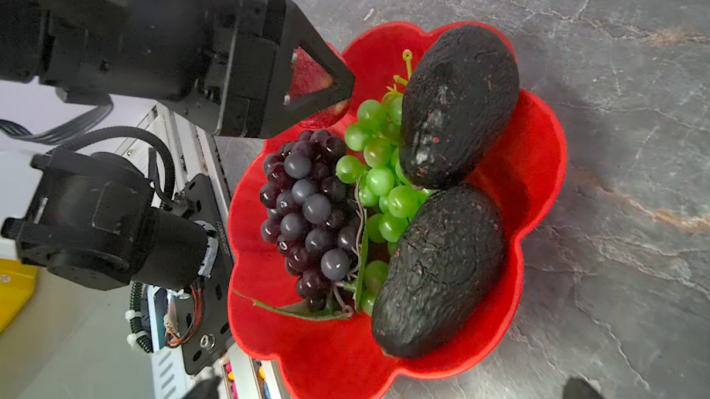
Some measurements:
**Question:** Would you mind estimating how wide the blackish avocado near [444, 269] is?
**Answer:** Approximately 48 mm

**Question:** Guess how far the red fruit bowl is from the lens.
**Answer:** Approximately 236 mm

**Question:** In the real world, how long is the blackish avocado near [444, 269]?
**Answer:** Approximately 90 mm

**Question:** Tell me how far into the scene the blackish avocado near [444, 269] sits, measured from the camera.
**Answer:** Approximately 189 mm

